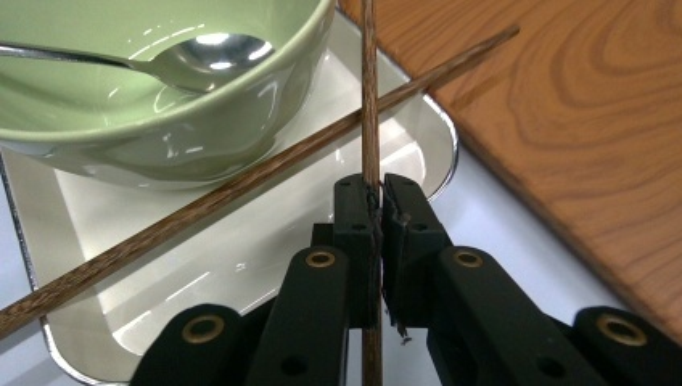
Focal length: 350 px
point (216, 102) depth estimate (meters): 0.078
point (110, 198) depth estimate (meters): 0.140
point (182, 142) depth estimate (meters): 0.086
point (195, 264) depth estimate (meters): 0.129
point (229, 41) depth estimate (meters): 0.145
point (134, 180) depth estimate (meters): 0.105
